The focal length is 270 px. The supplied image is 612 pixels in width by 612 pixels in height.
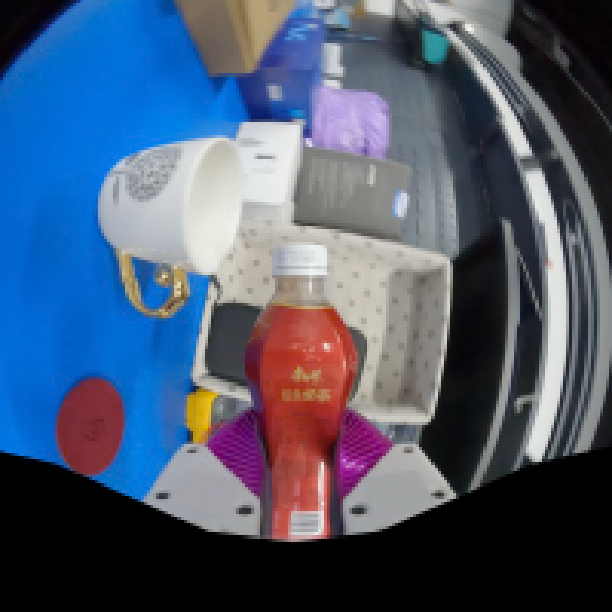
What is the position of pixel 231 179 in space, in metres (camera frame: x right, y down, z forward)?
(-0.059, -0.101, 0.190)

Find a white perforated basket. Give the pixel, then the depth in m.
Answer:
(402, 319), 0.451 m

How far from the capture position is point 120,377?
203mm

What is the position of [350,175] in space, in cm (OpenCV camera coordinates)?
(8.1, -23.0, 43.2)

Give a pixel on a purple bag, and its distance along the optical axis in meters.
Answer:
[353, 111], 0.455 meters

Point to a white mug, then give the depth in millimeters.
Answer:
[172, 209], 122 millimeters

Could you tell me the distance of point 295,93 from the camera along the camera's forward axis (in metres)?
0.312

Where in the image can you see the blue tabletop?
(44,234)

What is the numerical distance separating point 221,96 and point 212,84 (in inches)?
1.40

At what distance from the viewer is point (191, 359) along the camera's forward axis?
36.1cm

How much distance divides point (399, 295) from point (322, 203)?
0.211m

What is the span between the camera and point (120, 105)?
12.0cm

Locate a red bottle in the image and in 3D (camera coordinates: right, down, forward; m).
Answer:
(301, 387), at (-0.002, 0.031, 0.099)

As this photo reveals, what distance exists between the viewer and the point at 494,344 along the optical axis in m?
0.353

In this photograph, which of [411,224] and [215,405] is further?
[411,224]

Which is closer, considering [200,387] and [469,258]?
[200,387]

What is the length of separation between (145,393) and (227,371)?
14.1cm

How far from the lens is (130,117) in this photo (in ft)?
0.450

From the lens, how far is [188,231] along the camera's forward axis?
129mm

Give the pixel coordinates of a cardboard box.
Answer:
(240,4)

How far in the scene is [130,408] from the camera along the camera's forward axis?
0.219m

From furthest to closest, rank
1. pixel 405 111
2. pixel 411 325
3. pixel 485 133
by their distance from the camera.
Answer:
pixel 405 111
pixel 485 133
pixel 411 325

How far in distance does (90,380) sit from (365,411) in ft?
1.169
